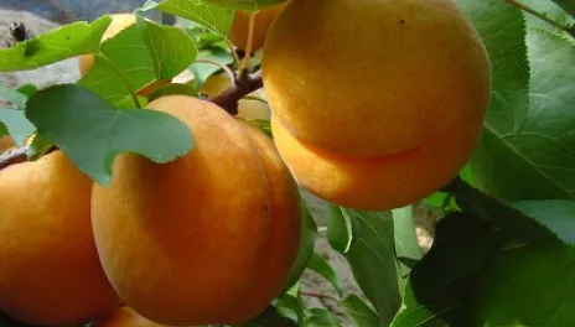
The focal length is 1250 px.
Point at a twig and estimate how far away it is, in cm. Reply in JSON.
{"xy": [238, 92], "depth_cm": 31.5}
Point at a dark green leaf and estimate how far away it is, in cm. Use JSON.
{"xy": [104, 130], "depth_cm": 27.1}
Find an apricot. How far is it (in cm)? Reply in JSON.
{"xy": [378, 170], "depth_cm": 27.3}
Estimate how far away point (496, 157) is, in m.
0.344
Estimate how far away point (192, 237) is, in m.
0.267
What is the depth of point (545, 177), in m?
0.339
